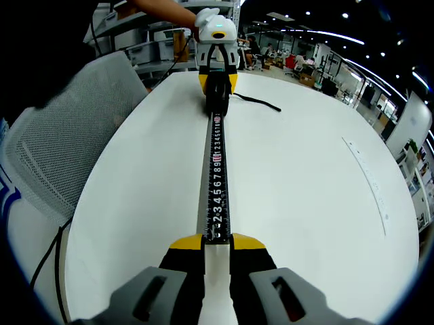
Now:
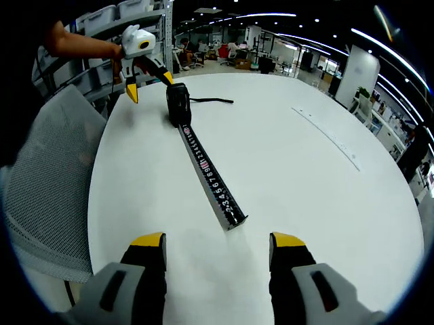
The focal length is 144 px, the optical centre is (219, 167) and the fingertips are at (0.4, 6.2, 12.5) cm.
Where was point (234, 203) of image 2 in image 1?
[227, 214]
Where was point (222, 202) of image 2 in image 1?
[214, 207]
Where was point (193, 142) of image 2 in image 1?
[218, 132]
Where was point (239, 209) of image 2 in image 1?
[228, 224]
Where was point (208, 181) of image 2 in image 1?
[211, 177]
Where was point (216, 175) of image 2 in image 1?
[224, 173]
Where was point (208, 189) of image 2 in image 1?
[205, 186]
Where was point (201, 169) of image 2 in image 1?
[211, 161]
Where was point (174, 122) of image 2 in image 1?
[208, 109]
